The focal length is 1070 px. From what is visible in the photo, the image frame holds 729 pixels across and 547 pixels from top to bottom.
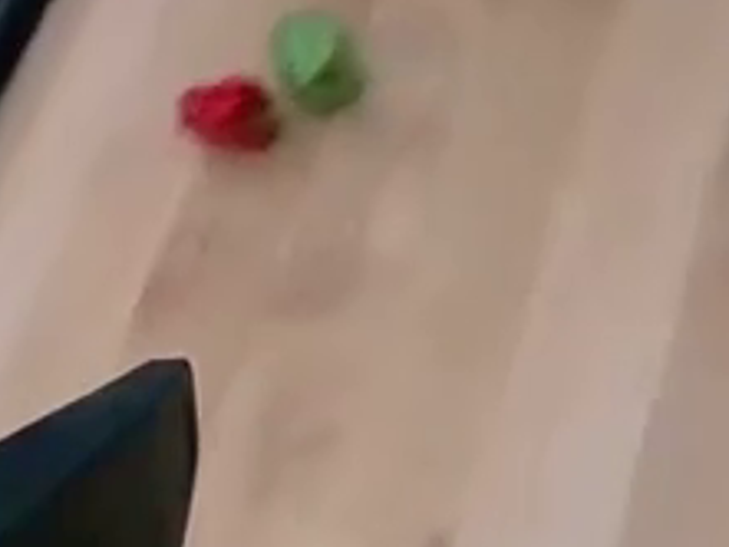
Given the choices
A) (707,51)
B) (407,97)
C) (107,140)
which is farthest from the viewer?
(107,140)

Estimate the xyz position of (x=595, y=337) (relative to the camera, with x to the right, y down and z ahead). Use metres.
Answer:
(0.071, 0.020, 0.325)

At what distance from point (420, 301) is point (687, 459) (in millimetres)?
100

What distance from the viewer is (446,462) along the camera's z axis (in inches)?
12.84

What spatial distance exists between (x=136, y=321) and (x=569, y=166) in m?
0.163

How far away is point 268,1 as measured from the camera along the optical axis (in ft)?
1.420

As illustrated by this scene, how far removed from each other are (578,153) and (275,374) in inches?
4.93

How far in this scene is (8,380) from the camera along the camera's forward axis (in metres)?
0.400

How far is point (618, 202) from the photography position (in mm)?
341

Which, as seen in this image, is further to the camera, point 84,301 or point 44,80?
point 44,80

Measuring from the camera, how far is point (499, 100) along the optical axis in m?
0.374

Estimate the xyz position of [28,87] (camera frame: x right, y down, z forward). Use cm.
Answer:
(-14.3, -8.0, 46.3)

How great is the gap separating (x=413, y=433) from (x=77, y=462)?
0.844ft

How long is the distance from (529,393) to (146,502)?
0.792ft

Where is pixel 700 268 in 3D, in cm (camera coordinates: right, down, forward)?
(10.3, -0.2, 32.2)

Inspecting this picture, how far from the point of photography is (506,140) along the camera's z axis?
365 mm

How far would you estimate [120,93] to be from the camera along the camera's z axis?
0.441 meters

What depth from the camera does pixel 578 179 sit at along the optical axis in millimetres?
350

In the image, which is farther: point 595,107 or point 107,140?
point 107,140

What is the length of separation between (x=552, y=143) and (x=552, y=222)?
0.098 ft

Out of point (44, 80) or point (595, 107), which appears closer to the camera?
point (595, 107)

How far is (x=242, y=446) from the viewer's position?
1.160 ft

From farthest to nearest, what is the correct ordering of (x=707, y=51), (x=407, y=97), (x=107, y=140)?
(x=107, y=140), (x=407, y=97), (x=707, y=51)
